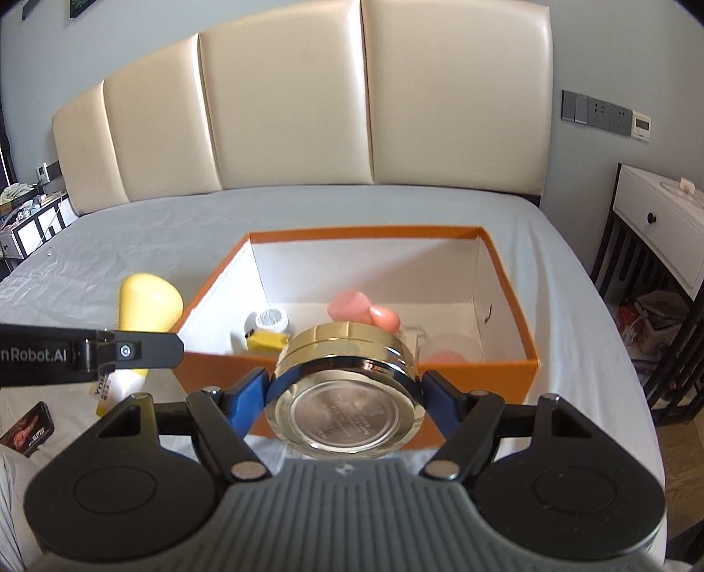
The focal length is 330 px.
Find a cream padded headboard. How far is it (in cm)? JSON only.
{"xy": [441, 94], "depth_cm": 65.2}
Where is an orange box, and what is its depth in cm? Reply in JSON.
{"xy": [443, 279], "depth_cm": 40.7}
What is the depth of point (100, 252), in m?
0.724
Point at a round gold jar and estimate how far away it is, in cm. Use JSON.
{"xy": [346, 378], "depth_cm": 11.3}
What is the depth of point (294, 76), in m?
0.696
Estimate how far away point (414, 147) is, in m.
0.752
